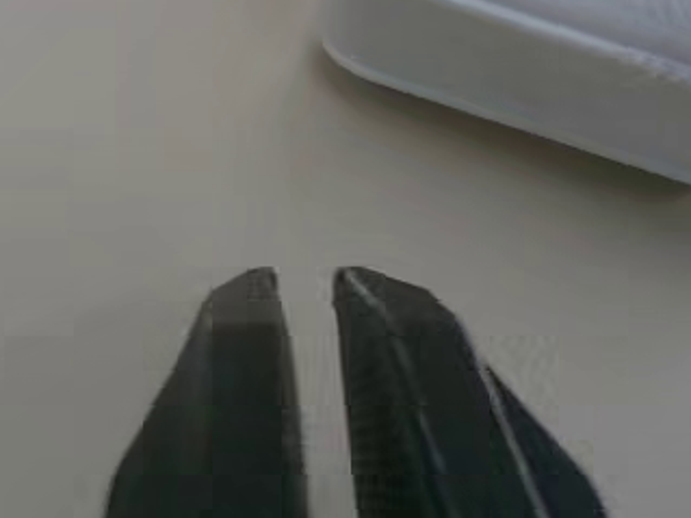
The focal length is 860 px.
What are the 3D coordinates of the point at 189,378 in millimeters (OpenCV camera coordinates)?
(-13, 10, 70)

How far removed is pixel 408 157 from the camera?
0.14 meters

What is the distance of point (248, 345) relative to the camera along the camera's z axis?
72 millimetres

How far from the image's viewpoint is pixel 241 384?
6.7 centimetres

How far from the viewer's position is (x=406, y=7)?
127mm

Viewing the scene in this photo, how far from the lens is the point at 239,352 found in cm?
7.1

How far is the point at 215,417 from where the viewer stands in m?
0.06

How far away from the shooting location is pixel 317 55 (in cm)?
15.2

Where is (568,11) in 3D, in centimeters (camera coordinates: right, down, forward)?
(3.0, -3.4, 12.3)

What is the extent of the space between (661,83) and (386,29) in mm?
39

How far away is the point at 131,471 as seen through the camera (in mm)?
67

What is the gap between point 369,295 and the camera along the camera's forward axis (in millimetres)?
85

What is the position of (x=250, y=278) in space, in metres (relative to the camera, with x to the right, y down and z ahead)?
(-0.010, 0.002, 0.087)
